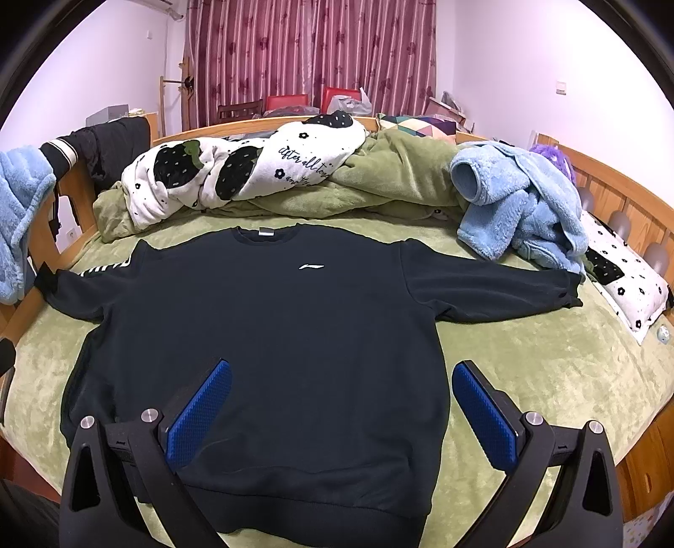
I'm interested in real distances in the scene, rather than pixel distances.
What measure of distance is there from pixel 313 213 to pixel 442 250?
342mm

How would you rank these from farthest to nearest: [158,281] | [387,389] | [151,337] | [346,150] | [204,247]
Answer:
[346,150] → [204,247] → [158,281] → [151,337] → [387,389]

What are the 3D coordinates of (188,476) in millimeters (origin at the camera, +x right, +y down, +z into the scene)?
(-139, 171, 155)

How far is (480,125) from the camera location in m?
1.593

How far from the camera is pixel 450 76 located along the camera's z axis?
1.766 m

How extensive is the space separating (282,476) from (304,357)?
0.546 ft

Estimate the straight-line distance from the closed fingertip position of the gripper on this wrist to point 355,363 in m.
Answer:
0.203

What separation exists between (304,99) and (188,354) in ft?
7.316

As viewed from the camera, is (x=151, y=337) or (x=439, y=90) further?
(x=439, y=90)

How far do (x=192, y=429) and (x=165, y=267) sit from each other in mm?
513

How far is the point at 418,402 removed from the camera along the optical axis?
0.888ft

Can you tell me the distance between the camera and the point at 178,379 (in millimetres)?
278

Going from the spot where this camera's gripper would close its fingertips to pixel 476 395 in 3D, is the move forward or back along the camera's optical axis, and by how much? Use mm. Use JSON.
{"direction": "back", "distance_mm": 46}

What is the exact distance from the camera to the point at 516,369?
314mm

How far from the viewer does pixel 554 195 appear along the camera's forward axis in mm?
474

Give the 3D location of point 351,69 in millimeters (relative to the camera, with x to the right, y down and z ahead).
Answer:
(75, -1922, 1698)

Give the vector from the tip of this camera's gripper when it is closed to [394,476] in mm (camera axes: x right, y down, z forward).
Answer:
(49, 148, 70)

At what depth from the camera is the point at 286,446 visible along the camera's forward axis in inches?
9.09

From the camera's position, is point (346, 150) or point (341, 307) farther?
point (346, 150)

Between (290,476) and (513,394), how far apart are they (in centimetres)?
30.2

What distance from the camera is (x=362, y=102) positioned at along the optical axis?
1524 millimetres

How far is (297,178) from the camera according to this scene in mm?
614

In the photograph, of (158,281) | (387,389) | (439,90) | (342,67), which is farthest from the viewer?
(439,90)

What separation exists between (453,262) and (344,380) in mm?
364

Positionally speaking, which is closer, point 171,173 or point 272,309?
point 272,309

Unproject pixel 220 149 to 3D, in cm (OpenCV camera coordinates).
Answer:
(-36.0, -40.1, 62.3)

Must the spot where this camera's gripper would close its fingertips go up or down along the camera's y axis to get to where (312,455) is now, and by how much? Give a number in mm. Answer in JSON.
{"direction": "down", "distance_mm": 136}
